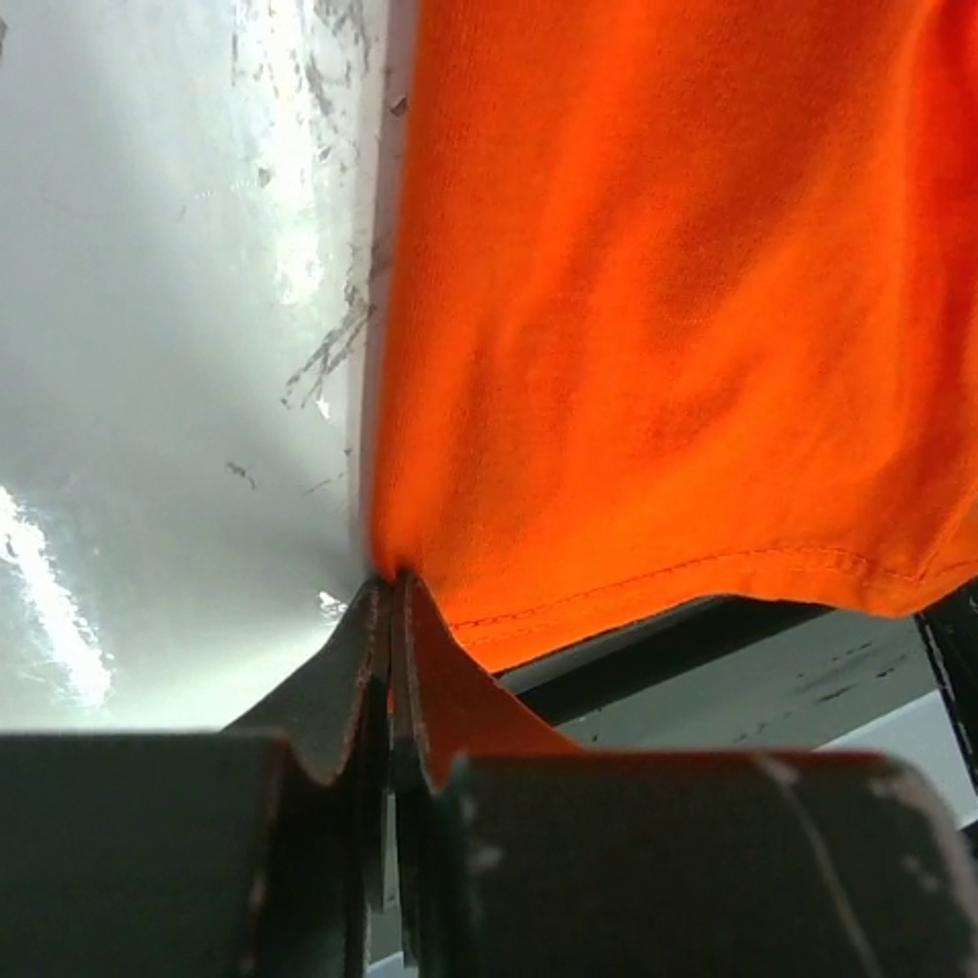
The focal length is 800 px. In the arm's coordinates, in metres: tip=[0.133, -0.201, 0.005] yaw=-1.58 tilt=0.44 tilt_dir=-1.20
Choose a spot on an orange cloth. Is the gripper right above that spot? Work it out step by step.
Orange cloth: at (716, 331)
Where the gripper would land: (389, 592)
Error right in the image: about 0.055 m
Error up in the image: about 0.048 m
Image right, in the arm's axes = (cos(yaw), sin(yaw)) = (cos(-1.58), sin(-1.58)) = (-0.009, -1.000)
Image up, in the arm's axes = (-sin(yaw), cos(yaw)) = (1.000, -0.009)
Move = error right * image right + error up * image up = 0.055 * (-0.009, -1.000) + 0.048 * (1.000, -0.009) = (0.048, -0.055) m
Target = tip + move = (0.133, -0.201) + (0.048, -0.055) = (0.181, -0.256) m
Length of the move = sqrt(0.048^2 + (-0.055)^2) = 0.073 m
Lined up (within 0.02 m)? 0.073 >= 0.02, so no
